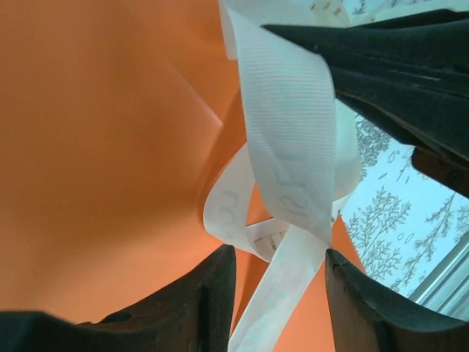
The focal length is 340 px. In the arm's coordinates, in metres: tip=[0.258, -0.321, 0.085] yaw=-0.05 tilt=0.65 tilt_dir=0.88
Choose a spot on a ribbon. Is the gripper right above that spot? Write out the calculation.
Ribbon: pixel (293, 149)
Going straight down, the gripper lands at: (252, 225)
Error right in the image ≈ -0.008 m (measured parallel to the ground, though from here the point appears right of the landing spot)
Error up in the image ≈ 0.051 m
Image right, in the arm's axes = (cos(yaw), sin(yaw)) = (cos(-0.05), sin(-0.05)) = (0.999, -0.050)
Image up, in the arm's axes = (-sin(yaw), cos(yaw)) = (0.050, 0.999)
Move = error right × image right + error up × image up = -0.008 × (0.999, -0.050) + 0.051 × (0.050, 0.999) = (-0.005, 0.051) m
New position = tip + move = (0.258, -0.321) + (-0.005, 0.051) = (0.253, -0.270) m
Distance to move = √((-0.005)² + 0.051²) = 0.051 m
Lined up (within 0.02 m)? 0.051 ≥ 0.02, so no
